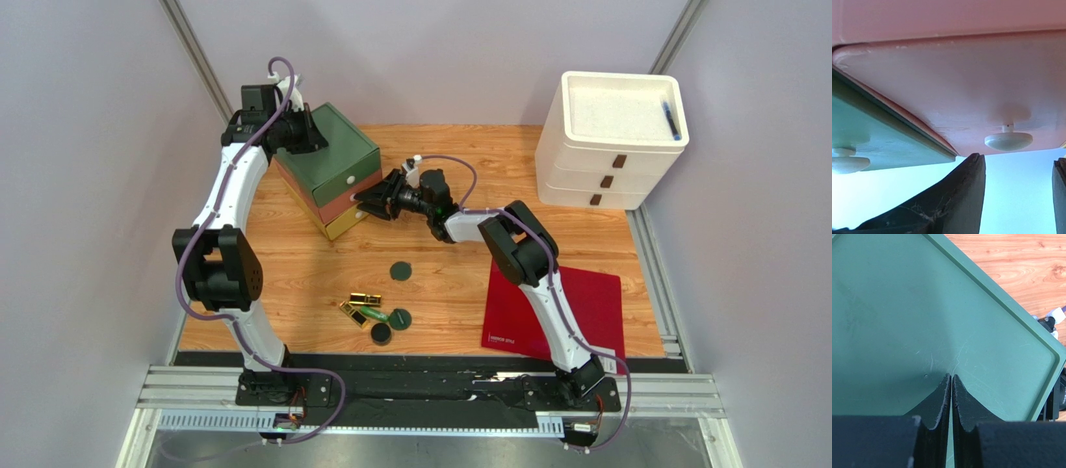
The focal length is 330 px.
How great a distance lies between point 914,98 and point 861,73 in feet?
0.07

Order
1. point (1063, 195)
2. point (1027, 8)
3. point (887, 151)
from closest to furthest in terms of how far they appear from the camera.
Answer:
point (1027, 8), point (1063, 195), point (887, 151)

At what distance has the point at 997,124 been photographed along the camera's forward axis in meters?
0.13

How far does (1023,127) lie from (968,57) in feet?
0.24

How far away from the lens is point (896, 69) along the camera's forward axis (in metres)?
0.07

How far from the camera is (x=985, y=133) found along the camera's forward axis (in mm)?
144

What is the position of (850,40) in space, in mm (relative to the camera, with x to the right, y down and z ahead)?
(-16, -13, 62)

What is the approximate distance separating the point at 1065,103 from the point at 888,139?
0.07m

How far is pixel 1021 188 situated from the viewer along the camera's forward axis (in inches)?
28.54

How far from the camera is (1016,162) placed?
2.275 feet

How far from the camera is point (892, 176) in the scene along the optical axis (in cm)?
74.6

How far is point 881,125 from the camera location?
0.342ft

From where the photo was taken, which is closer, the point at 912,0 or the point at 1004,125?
the point at 912,0

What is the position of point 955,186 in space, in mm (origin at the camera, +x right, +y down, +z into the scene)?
(2, 22, 106)

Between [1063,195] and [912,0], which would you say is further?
[1063,195]

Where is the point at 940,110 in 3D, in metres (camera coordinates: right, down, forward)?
(-0.002, -0.002, 0.103)

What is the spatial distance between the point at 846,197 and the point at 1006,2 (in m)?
0.79

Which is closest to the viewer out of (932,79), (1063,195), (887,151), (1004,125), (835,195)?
(932,79)

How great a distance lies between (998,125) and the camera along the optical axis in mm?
129

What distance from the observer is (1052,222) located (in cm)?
76.5

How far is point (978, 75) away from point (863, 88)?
2.8 centimetres

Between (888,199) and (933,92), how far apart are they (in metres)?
0.72

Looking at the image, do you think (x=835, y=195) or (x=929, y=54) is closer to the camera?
(x=929, y=54)
